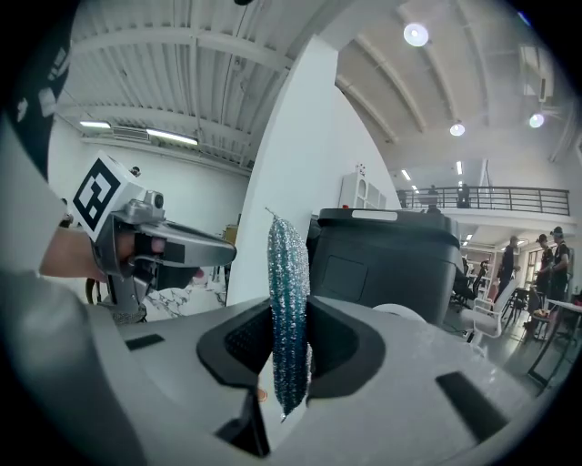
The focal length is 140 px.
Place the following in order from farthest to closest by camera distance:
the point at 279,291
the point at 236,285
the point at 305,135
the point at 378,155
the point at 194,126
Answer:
1. the point at 378,155
2. the point at 194,126
3. the point at 305,135
4. the point at 236,285
5. the point at 279,291

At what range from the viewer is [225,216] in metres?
3.775

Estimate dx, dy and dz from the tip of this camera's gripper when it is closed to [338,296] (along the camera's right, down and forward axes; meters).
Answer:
(0.170, 0.190, 0.341)

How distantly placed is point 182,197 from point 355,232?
4433 millimetres

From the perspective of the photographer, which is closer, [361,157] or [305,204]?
[305,204]

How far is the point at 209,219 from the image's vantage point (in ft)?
11.701

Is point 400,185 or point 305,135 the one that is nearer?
point 305,135

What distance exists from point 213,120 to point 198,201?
223.8cm

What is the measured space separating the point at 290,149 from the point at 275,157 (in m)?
0.074

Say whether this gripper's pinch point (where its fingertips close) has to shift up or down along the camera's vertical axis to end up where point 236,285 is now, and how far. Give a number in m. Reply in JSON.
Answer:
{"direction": "down", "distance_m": 0.140}

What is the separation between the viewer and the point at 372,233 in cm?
40.8

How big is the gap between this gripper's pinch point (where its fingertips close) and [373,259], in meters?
0.386

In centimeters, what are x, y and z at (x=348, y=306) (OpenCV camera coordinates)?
(3.7, 5.2, 8.1)

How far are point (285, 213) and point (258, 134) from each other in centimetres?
238.2

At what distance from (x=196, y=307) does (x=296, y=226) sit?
2.330ft

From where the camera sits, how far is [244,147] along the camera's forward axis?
281.0cm

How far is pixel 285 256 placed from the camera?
9.4 centimetres

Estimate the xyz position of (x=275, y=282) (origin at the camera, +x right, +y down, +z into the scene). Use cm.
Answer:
(-1.2, 3.6, 8.8)

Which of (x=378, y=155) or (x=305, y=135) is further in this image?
(x=378, y=155)

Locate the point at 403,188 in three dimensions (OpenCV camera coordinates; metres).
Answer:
(4.401, -1.591, 4.494)

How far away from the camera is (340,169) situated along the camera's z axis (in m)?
1.856

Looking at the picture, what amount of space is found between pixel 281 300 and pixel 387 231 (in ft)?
1.348

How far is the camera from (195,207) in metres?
3.380

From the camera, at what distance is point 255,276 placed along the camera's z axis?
0.449 meters

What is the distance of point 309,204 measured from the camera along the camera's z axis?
0.539 meters

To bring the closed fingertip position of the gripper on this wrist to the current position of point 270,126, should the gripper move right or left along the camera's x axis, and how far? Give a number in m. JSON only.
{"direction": "left", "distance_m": 0.086}

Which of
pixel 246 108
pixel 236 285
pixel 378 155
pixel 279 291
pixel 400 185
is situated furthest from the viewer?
pixel 400 185
